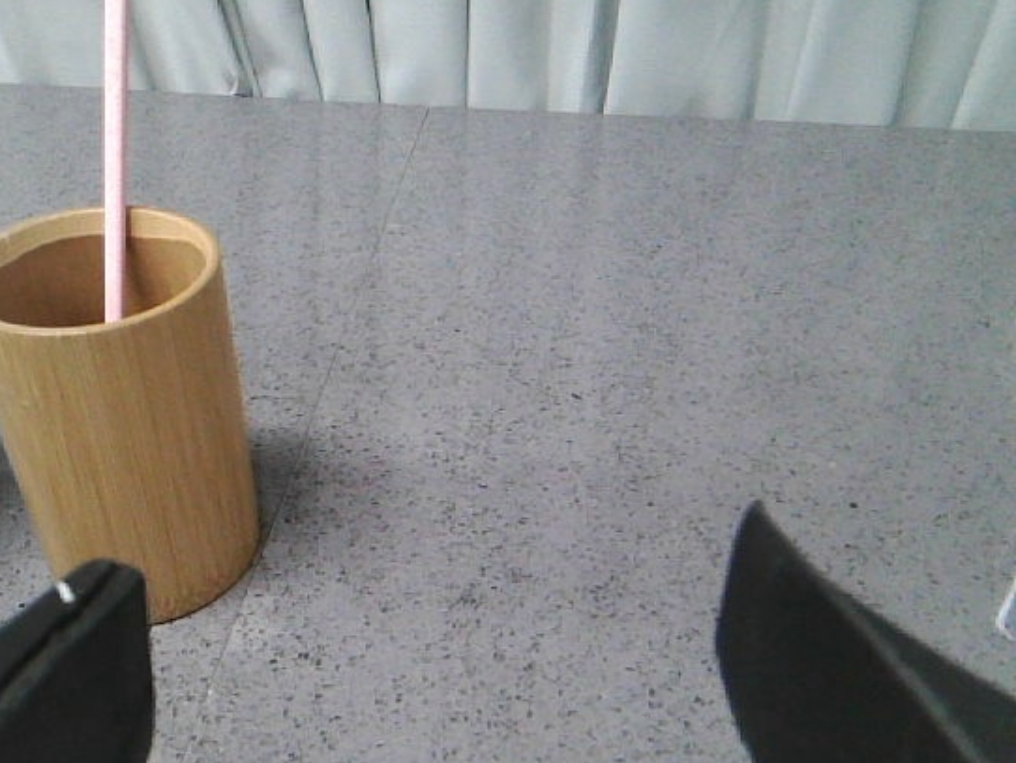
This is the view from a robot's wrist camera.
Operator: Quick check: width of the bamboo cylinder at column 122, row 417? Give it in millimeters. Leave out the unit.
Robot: 77
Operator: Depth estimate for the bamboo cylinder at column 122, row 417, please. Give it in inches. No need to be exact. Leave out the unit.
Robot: 11
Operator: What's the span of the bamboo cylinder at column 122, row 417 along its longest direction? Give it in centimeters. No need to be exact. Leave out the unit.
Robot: 15
